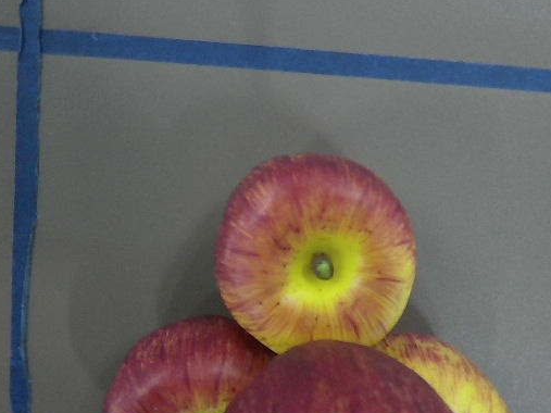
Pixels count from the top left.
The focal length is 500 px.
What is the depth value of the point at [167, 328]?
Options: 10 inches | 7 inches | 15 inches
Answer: 7 inches
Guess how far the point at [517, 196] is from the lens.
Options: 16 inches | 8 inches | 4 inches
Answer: 8 inches
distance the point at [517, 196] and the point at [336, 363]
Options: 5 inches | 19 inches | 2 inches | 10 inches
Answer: 5 inches
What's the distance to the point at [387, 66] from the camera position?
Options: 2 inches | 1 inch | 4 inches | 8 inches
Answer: 8 inches
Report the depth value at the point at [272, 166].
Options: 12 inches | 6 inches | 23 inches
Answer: 6 inches
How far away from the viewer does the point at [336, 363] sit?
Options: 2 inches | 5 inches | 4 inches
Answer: 5 inches
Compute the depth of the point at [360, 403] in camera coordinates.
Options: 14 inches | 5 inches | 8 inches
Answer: 5 inches
